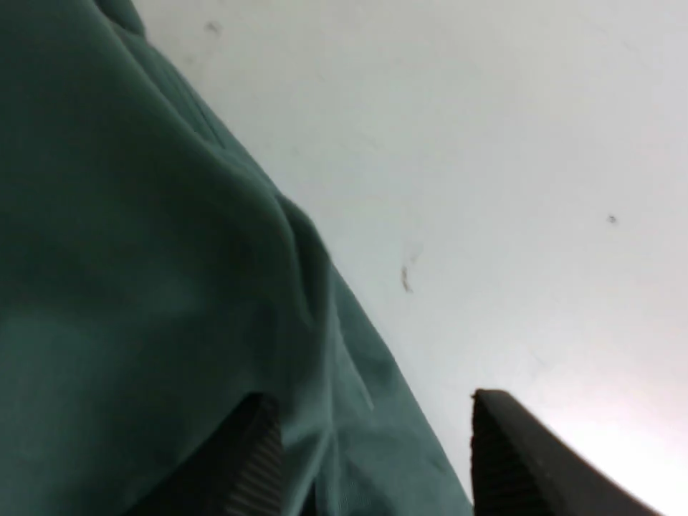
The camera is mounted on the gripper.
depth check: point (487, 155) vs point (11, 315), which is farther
Point (487, 155)

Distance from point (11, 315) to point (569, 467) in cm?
14.2 centimeters

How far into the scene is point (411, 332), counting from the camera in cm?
21.4 centimeters

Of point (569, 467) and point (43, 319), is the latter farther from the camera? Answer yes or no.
Yes

